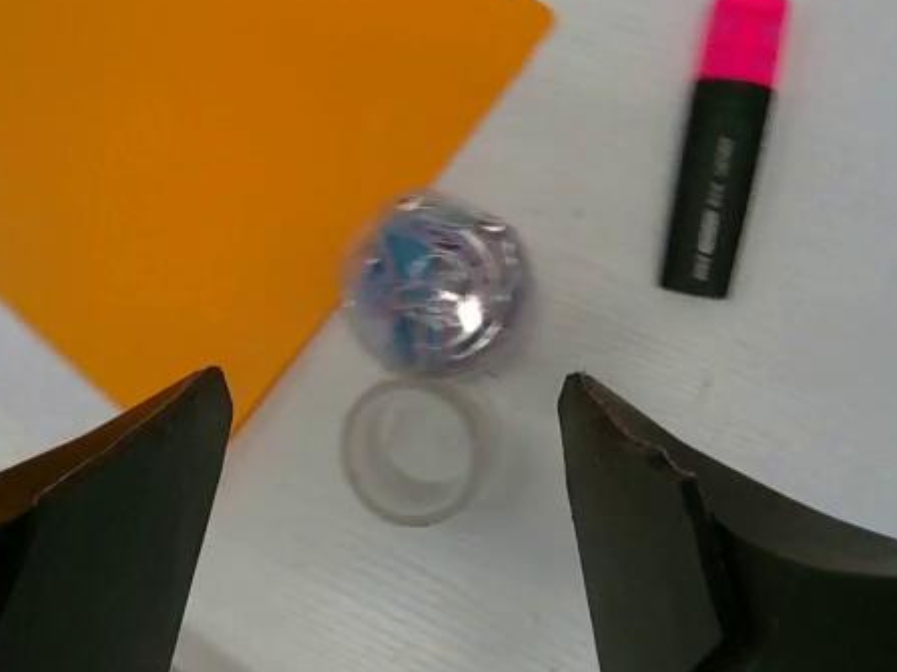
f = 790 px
- how far left-right is the pink highlighter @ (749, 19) relative to the hand
In centimetres, please. Just the number. Count right as positive.
= +11.5
- Along the tool's pointing axis, how far past the tip is the pink highlighter, in centimetres? Just the number.
= 16.1
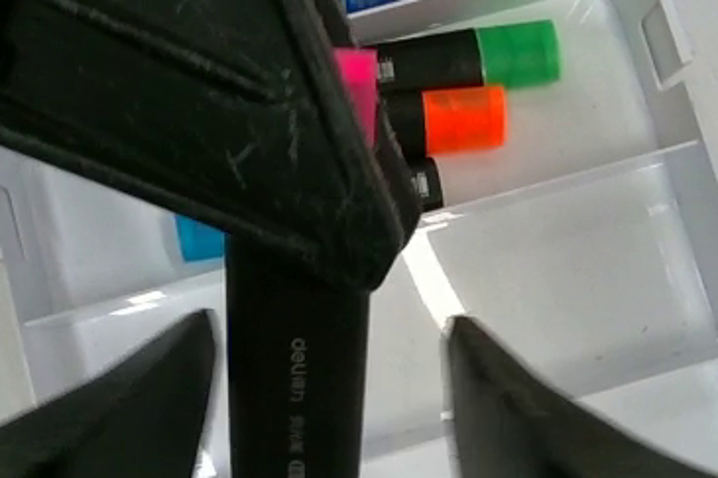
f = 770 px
- how far left-right is the white compartmented tray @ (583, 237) relative to the hand
In centimetres, please. Just the number. Positive means right.
= +9.6
- Along the tool's pointing axis, how far past the tip is the white compartmented tray, in centimetres? Just the number.
= 12.2
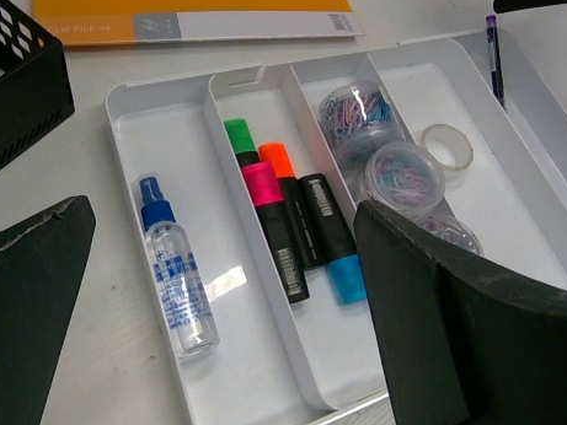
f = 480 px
- how far left-right is the tray @ (293, 365) relative to the hand
In centimetres, please. Just the number. Count right as positive.
= +4.2
- Along the tool's pointing axis, how far past the tip is the tray @ (293, 365), in centimetres? Just the number.
= 1.6
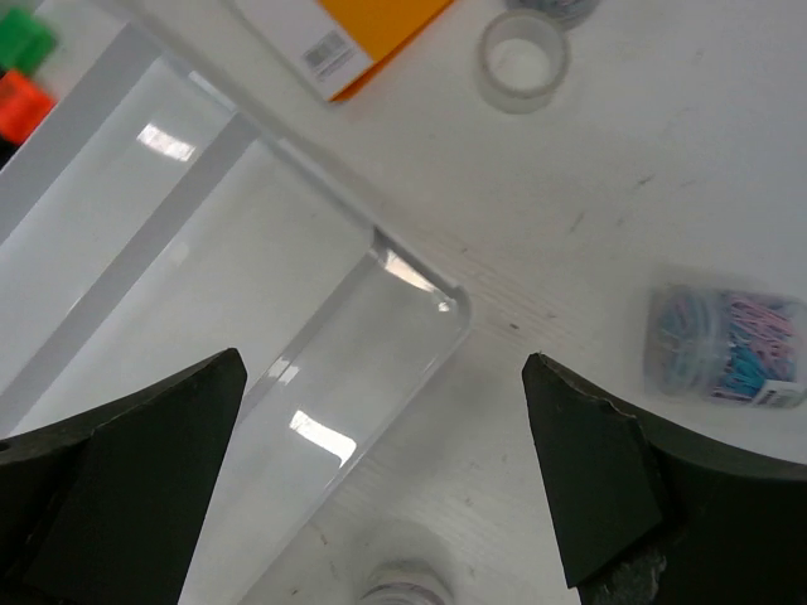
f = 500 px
- how far left-right is the green highlighter relative to the hand
In centimetres, please. Just the number. Use signs: + is right.
= -21.2
- Along the tool's pointing axis, how far past the tip is the white compartmented tray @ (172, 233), in centimetres? Just the number.
= 13.1
